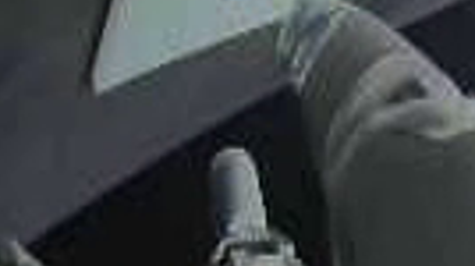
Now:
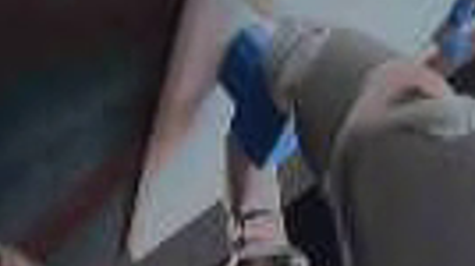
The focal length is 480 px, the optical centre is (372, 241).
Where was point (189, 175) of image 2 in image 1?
[156, 20]
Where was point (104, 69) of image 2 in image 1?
out of view
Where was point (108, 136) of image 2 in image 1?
out of view
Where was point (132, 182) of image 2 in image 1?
[103, 14]
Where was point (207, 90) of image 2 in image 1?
out of view
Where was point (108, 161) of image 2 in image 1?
out of view
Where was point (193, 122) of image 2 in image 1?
out of view
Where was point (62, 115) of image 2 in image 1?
out of view
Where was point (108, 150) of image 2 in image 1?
out of view
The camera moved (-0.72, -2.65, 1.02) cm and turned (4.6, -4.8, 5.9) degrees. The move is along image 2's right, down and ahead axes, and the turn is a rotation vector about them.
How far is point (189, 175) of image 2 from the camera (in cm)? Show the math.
Match in image 1: (156, 20)
Lens distortion: too large to triangulate
Estimated depth ≈ 16.4 cm
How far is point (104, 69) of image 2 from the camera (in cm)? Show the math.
Match in image 1: out of view, so can't triangulate
Estimated depth ≈ 9.7 cm
